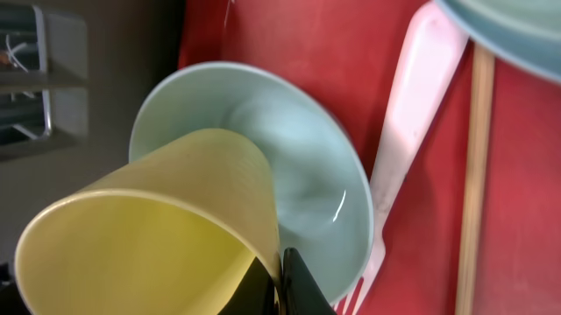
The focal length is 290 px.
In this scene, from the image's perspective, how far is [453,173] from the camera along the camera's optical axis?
0.128 metres

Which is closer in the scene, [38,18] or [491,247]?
[38,18]

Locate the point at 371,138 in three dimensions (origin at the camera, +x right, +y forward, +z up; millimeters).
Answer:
(45, 138, 9)

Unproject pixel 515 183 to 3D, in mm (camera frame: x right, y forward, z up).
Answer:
(101, 120, -11)

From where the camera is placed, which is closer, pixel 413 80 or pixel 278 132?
pixel 413 80

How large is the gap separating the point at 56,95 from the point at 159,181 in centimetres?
8.9

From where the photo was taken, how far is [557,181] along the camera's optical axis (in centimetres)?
11.4

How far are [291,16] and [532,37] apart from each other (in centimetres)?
9.3

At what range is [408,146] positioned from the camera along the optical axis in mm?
126

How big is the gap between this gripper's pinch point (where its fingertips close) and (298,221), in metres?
0.072

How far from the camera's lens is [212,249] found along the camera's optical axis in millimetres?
135

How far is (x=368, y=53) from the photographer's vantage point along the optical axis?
126mm

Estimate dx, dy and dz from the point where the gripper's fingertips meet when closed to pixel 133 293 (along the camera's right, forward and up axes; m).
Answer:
(-0.057, 0.018, -0.020)

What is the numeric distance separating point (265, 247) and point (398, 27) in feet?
0.343

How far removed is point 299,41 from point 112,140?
0.374ft

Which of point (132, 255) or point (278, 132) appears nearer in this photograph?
point (132, 255)

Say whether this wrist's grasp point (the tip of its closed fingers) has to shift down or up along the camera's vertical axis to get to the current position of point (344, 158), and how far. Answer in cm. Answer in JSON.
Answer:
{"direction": "up", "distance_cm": 3.4}

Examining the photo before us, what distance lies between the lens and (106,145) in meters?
0.155

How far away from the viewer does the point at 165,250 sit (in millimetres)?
128

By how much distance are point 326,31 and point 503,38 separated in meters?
0.067

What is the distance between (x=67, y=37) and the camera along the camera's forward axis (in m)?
0.118

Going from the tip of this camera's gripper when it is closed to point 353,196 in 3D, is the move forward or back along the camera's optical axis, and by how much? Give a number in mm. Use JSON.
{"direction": "forward", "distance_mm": 46}

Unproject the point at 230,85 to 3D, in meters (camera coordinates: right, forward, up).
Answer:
(-0.021, 0.125, 0.031)

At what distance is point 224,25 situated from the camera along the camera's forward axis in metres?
0.149

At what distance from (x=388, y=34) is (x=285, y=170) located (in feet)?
0.269
